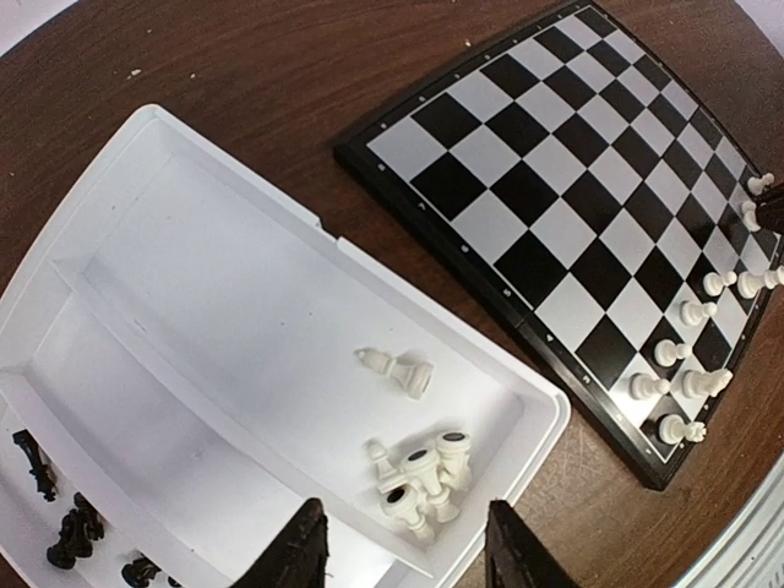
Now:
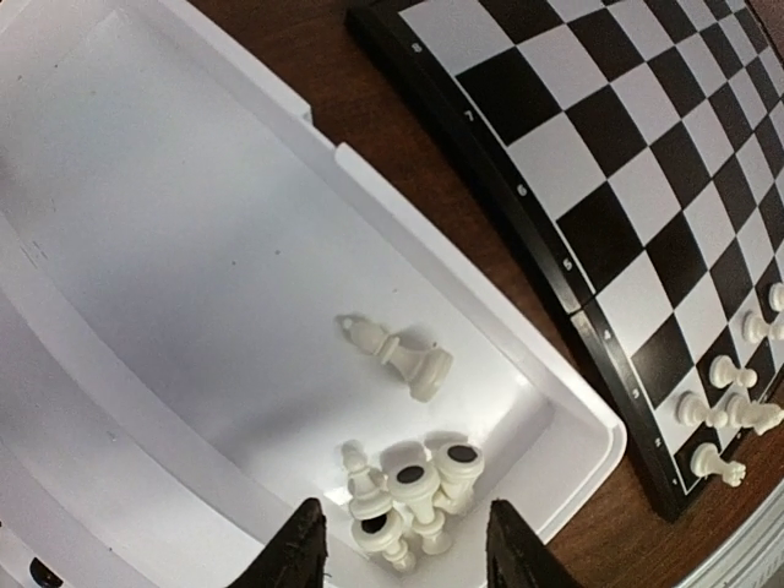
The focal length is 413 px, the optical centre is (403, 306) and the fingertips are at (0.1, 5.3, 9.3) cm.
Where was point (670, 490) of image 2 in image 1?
[647, 459]
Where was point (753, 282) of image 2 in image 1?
[683, 277]
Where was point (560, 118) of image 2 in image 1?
[486, 193]
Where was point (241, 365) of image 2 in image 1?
[293, 391]
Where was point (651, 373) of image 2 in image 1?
[597, 362]
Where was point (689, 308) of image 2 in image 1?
[620, 308]
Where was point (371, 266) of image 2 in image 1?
[373, 315]
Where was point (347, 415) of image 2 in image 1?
[368, 419]
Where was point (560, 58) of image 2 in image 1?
[482, 150]
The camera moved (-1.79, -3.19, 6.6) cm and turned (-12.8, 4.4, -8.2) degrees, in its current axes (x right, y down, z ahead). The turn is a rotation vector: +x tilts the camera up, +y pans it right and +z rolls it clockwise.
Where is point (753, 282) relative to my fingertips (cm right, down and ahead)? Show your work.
In image 1: (683, 277)
Lens distortion: too large to triangulate
Depth by eye ≈ 16.4 cm
Right of the camera ≈ 18.6 cm
Down from the camera ≈ -1.3 cm
Offset = (right, down, depth) - fingertips = (18.6, -1.3, 16.4) - (0.1, 5.3, 9.3) = (18.5, -6.6, 7.1) cm
Between the fingers? no
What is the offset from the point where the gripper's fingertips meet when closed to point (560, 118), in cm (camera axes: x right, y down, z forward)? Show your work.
In image 1: (486, 193)
Lens distortion: too large to triangulate
Depth by eye ≈ 13.8 cm
Right of the camera ≈ 6.0 cm
Down from the camera ≈ -7.1 cm
Offset = (right, down, depth) - fingertips = (6.0, -7.1, 13.8) - (0.1, 5.3, 9.3) = (5.9, -12.4, 4.5) cm
Between the fingers? no
